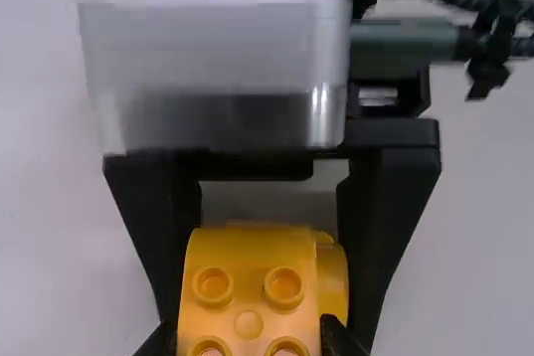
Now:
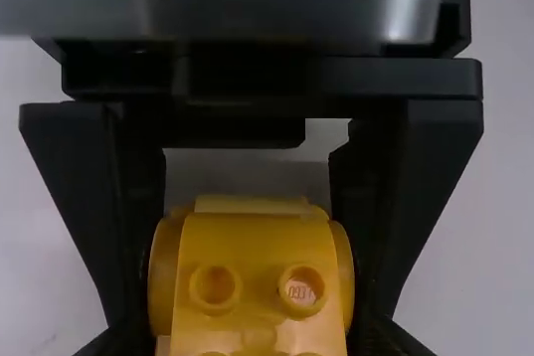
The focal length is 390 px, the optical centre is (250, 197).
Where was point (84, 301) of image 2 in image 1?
[146, 304]
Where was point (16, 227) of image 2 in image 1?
[92, 247]
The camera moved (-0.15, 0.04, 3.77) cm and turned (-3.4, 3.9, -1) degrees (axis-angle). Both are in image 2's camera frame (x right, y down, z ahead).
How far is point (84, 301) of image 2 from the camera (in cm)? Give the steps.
Match in image 1: (146, 304)
Lens distortion: small
Without the rotation = (146, 304) rotated by (3.4, -3.9, 1) degrees = (117, 279)
Disparity in x = 117 − 84 = 33 px
Pixels from centre = 117 − 250 = -133 px
Depth = (focal length × move right − pixels from centre × move ahead) / disparity = (390 × (-0.15) − (-133) × 3.77) / 33 = (-58.5 − (-501.41)) / 33 = 442.91 / 33 = 13.4 cm
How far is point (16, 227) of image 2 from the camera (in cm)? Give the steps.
Match in image 1: (92, 247)
Lens distortion: small
Without the rotation = (92, 247) rotated by (3.4, -3.9, 1) degrees = (61, 222)
Disparity in x = 61 − 16 = 45 px
Pixels from centre = 61 − 250 = -189 px
Depth = (focal length × move right − pixels from centre × move ahead) / disparity = (390 × (-0.15) − (-189) × 3.77) / 45 = (-58.5 − (-712.53)) / 45 = 654.03 / 45 = 14.5 cm
